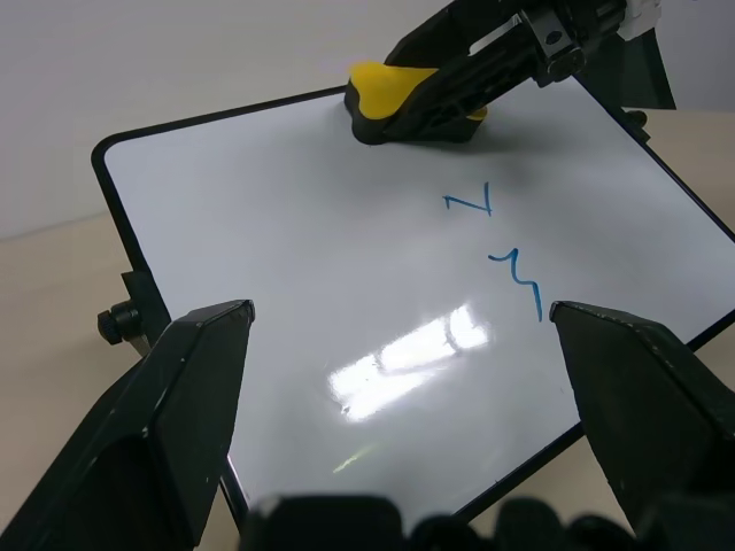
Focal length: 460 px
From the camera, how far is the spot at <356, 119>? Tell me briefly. Roughly 0.221 m from the viewpoint.
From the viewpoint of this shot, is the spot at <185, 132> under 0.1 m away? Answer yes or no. No.
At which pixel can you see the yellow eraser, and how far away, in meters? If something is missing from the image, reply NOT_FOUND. <396, 99>, 0.217 m
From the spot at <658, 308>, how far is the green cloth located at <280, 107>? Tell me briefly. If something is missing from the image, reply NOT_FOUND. NOT_FOUND
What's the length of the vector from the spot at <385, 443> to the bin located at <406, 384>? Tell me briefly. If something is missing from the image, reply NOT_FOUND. NOT_FOUND
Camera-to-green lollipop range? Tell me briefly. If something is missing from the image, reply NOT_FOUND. NOT_FOUND
